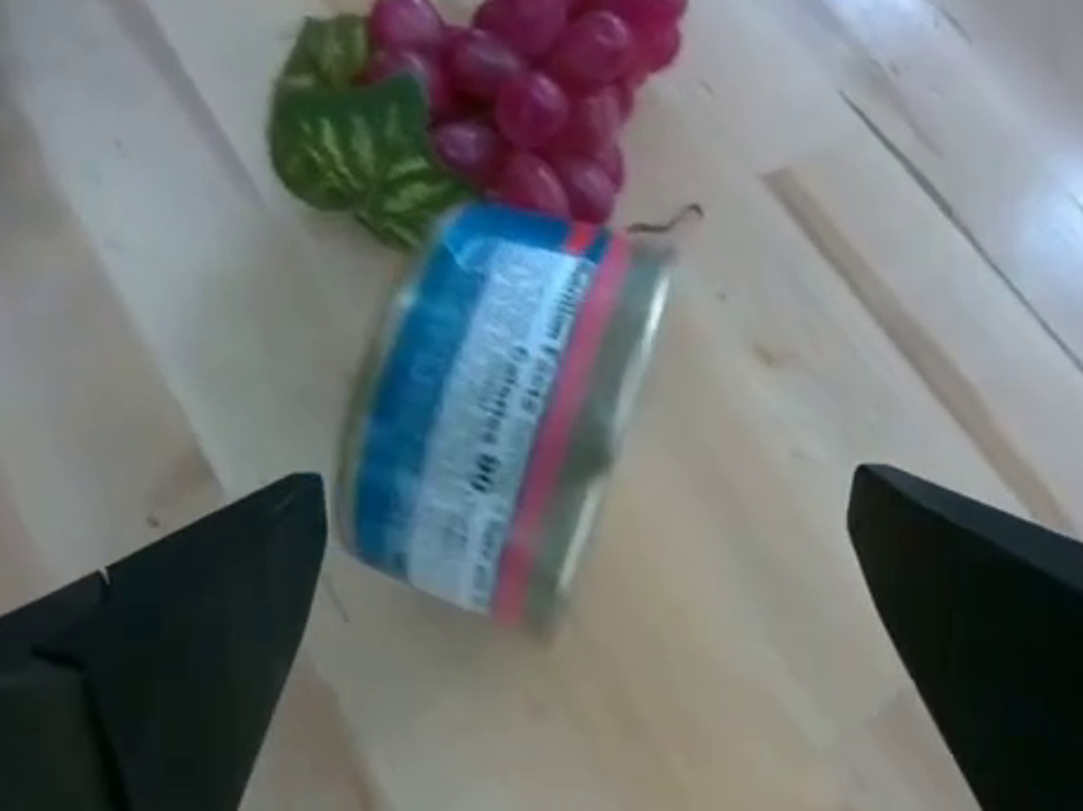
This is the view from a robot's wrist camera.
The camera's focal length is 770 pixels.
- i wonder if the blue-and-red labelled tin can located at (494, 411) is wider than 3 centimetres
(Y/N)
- Y.
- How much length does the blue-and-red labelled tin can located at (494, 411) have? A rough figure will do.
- About 7 centimetres.
